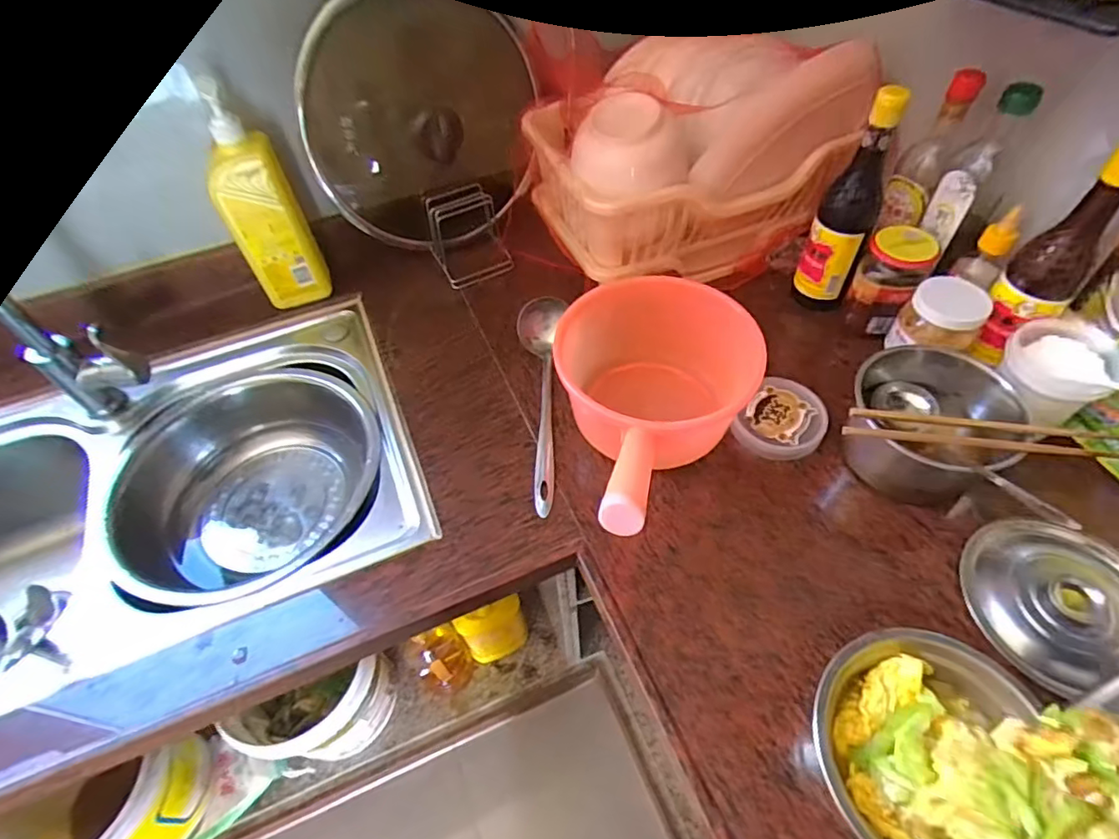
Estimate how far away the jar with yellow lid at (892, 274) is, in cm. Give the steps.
Edges: (916, 226), (862, 334)
Actual span ~ 14.5 cm
Apparent span = sqrt((916 - 862)**2 + (334 - 226)**2) = 121 px
Focal length ~ 570 px
Distance from the camera = focal length * actual span / apparent span = 570 * 14.5 / 121 = 68.3 cm
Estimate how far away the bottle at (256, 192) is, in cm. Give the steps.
Edges: (197, 76), (305, 304)
Actual span ~ 31.2 cm
Apparent span = sqrt((305 - 197)**2 + (304 - 76)**2) = 252 px
Distance from the camera = focal length * actual span / apparent span = 570 * 31.2 / 252 = 70.6 cm
